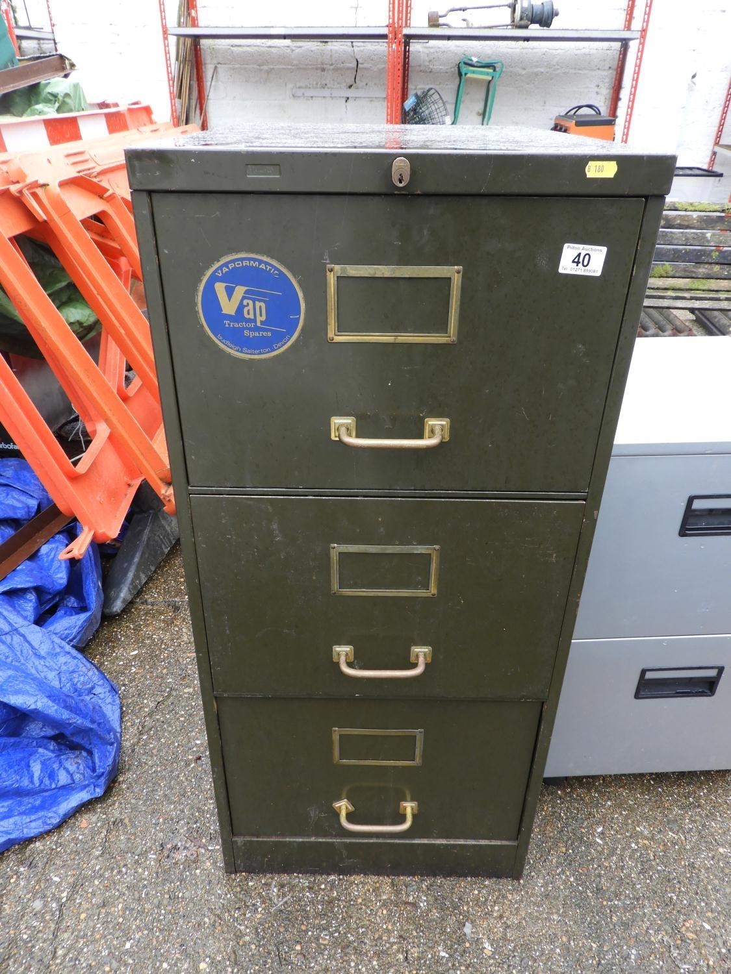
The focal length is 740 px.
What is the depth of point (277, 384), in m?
0.844
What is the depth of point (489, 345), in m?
0.829
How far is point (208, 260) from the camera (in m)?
0.788
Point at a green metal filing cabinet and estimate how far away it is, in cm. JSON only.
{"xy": [391, 465], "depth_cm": 88.8}
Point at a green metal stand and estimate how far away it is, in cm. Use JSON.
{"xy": [483, 75], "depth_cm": 350.6}
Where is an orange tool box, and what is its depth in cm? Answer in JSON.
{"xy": [586, 123], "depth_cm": 326.1}
